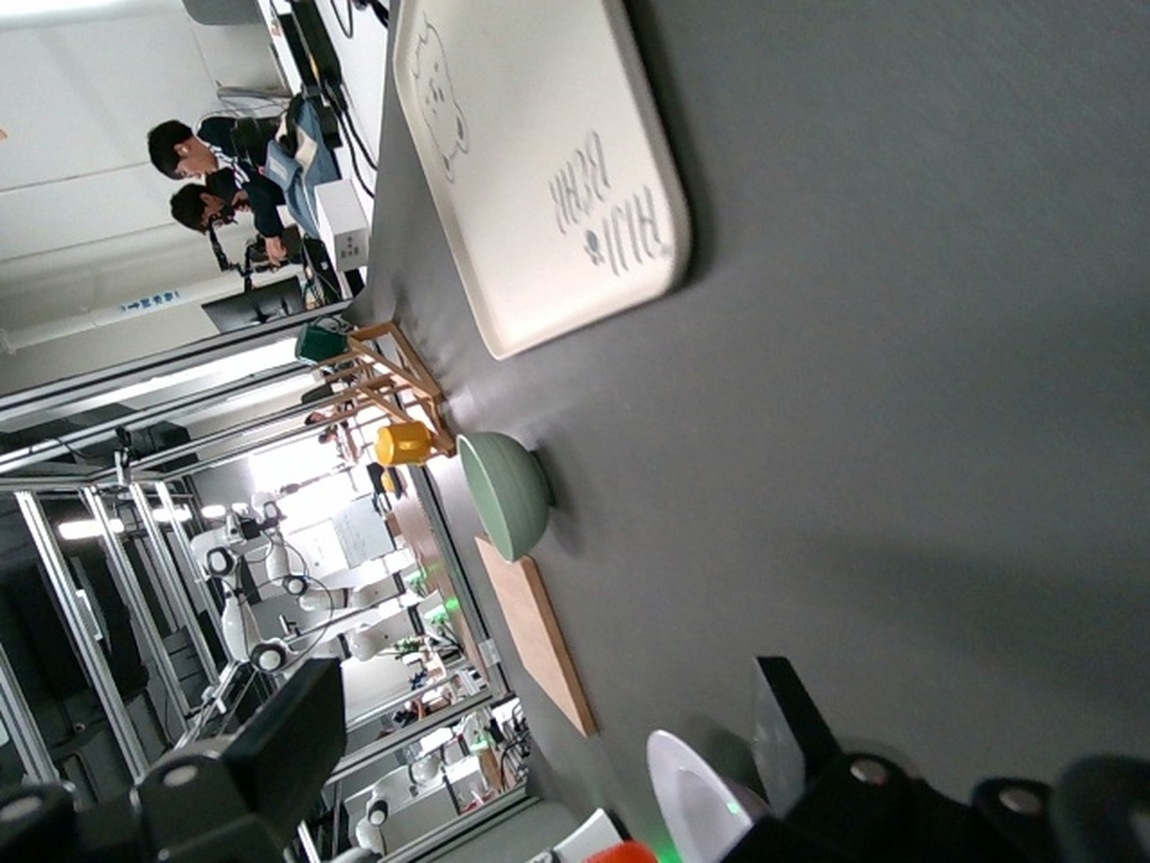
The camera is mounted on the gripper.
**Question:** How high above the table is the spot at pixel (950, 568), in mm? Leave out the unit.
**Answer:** 0

